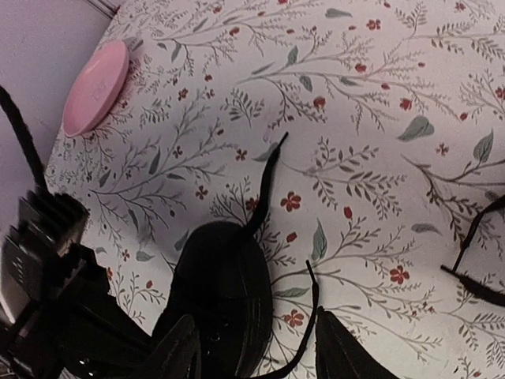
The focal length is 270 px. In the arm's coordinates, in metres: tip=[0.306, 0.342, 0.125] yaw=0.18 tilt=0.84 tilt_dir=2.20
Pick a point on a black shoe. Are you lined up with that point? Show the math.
Black shoe: pixel (222, 287)
Where the gripper would land if it went straight down: (322, 293)
Gap right in the image ~ -0.062 m
Gap up in the image ~ 0.008 m
Image right, in the arm's axes = (cos(yaw), sin(yaw)) = (cos(0.18), sin(0.18)) = (0.984, 0.179)
Image up, in the arm's axes = (-sin(yaw), cos(yaw)) = (-0.179, 0.984)
Move = gap right * image right + gap up * image up = -0.062 * (0.984, 0.179) + 0.008 * (-0.179, 0.984) = (-0.062, -0.003) m
New position = tip + move = (0.306, 0.342) + (-0.062, -0.003) = (0.244, 0.339) m
Distance to move = sqrt((-0.062)**2 + (-0.003)**2) = 0.062 m
Lined up (within 0.02 m)? 0.062 >= 0.02, so no
